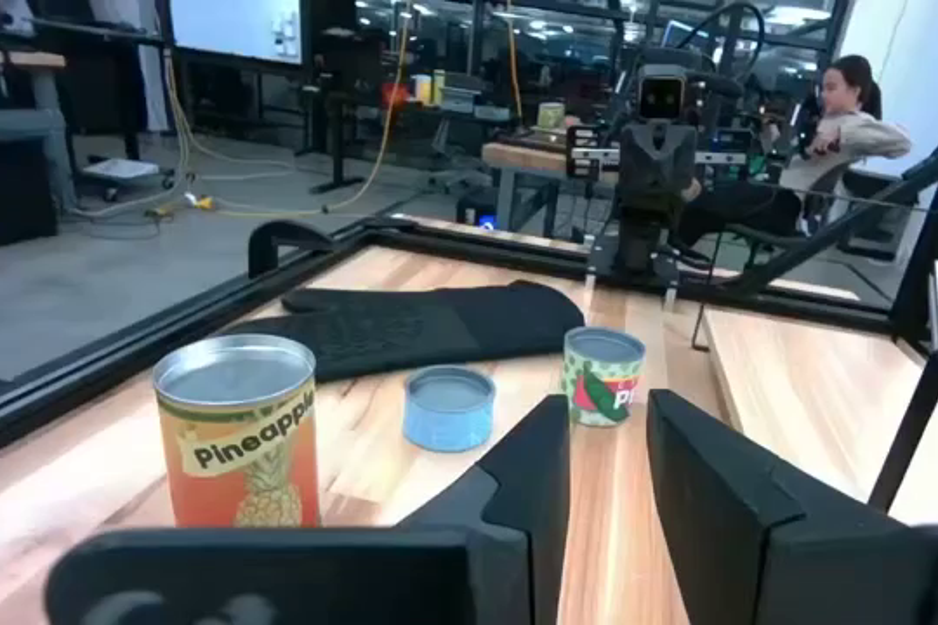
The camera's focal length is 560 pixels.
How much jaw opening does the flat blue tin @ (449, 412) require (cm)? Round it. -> 6 cm.
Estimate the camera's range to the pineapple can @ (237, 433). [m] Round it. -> 0.24 m.
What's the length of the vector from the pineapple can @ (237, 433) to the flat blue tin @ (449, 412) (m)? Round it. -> 0.15 m.
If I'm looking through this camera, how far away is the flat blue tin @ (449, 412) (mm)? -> 374 mm.
